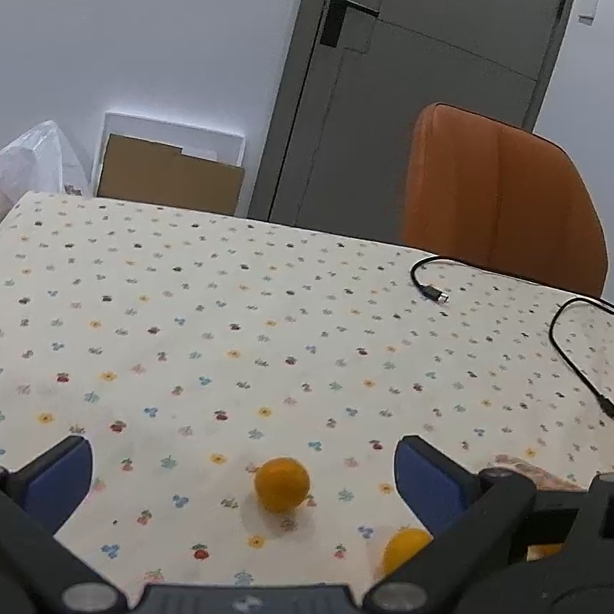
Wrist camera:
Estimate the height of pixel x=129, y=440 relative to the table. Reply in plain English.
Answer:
Pixel x=129, y=440 is 0.0cm above the table.
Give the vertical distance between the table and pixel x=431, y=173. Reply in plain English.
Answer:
Measured up from the table, pixel x=431, y=173 is at 7.1cm.
